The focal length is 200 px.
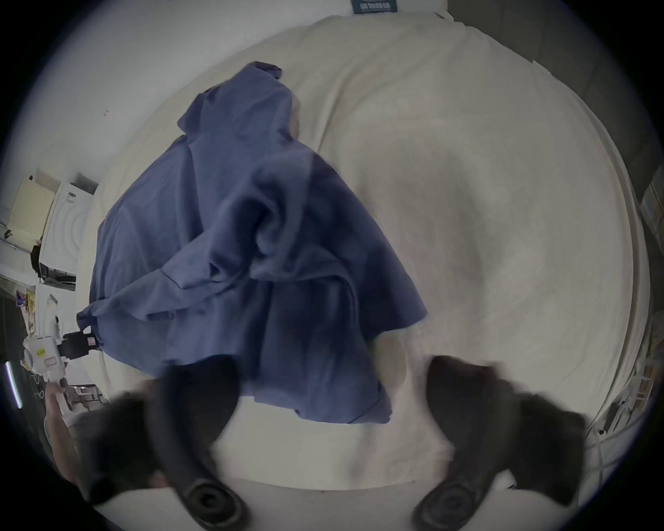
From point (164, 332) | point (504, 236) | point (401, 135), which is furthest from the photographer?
point (164, 332)

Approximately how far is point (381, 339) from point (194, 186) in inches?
8.54

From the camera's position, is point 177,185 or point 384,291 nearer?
point 384,291

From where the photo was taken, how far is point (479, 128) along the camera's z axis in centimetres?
11.0

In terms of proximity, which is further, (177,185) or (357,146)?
(177,185)

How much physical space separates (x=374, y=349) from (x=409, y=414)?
0.054 m

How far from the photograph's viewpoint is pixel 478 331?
95mm

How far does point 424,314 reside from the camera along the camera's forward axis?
0.345ft

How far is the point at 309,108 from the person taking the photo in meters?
0.151

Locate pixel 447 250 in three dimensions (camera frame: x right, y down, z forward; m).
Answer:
(0.071, -0.009, 0.108)

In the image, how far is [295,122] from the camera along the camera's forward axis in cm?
14.9

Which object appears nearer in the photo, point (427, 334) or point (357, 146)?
point (427, 334)

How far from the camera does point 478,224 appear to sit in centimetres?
10.4

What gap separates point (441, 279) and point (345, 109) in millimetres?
161

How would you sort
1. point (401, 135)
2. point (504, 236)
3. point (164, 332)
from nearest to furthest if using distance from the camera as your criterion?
point (504, 236) → point (401, 135) → point (164, 332)

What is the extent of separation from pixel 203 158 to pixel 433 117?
0.225m

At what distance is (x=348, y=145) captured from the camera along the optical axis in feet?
0.433

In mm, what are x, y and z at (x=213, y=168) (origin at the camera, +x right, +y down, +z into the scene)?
(-116, -96, 156)

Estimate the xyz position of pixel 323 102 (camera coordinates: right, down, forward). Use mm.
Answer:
(-9, -158, 148)

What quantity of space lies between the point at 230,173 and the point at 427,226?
169 mm

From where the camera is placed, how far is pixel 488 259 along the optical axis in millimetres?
100

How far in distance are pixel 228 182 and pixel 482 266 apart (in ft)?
0.685

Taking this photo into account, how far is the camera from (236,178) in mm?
149
